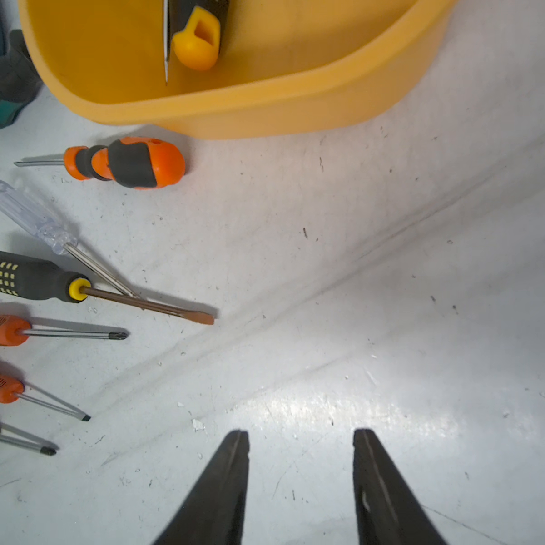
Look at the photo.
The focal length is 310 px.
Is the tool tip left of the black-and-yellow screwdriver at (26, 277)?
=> No.
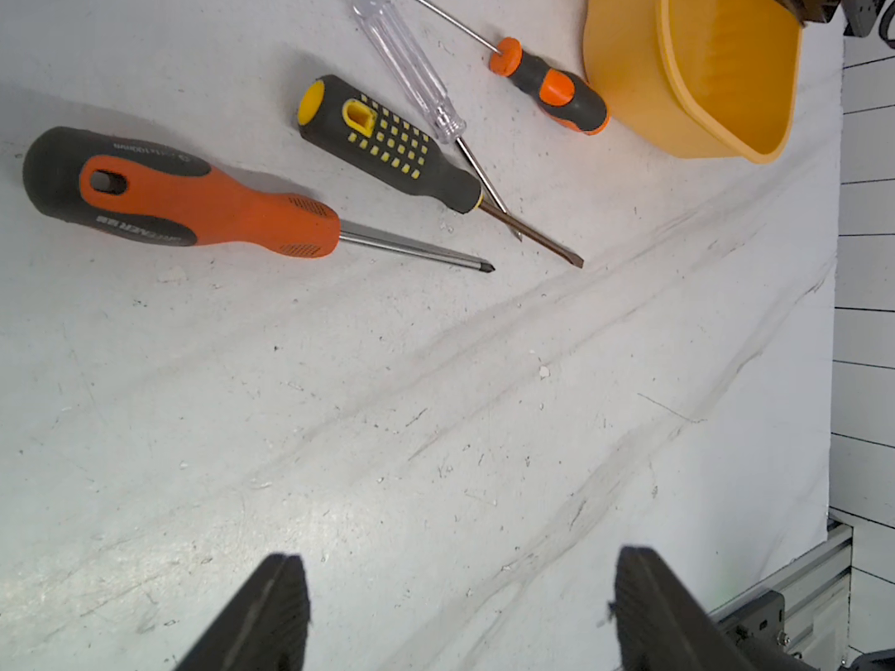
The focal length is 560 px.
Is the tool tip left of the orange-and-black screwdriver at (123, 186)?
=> No.
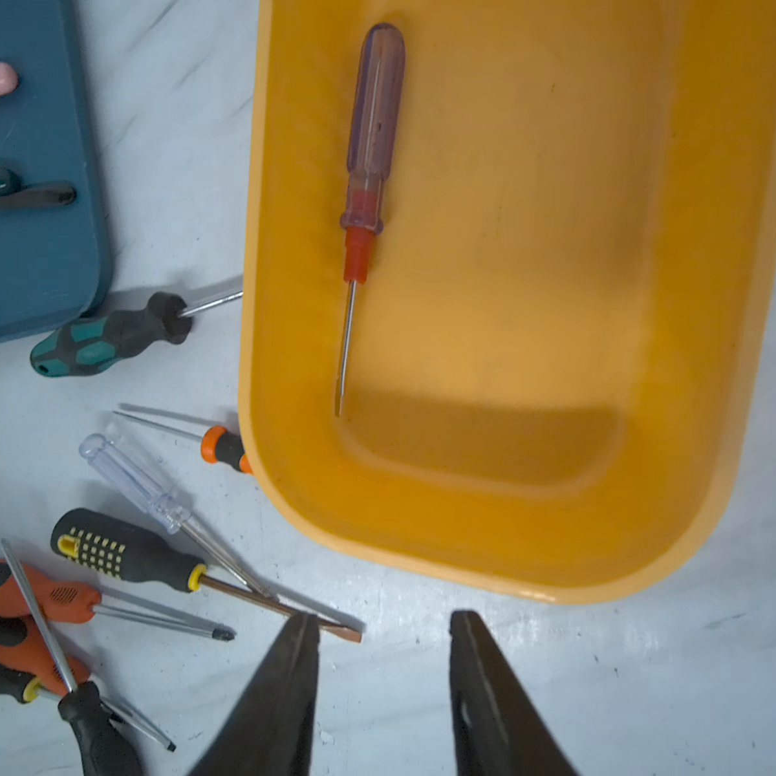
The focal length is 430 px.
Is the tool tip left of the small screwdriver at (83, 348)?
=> No.
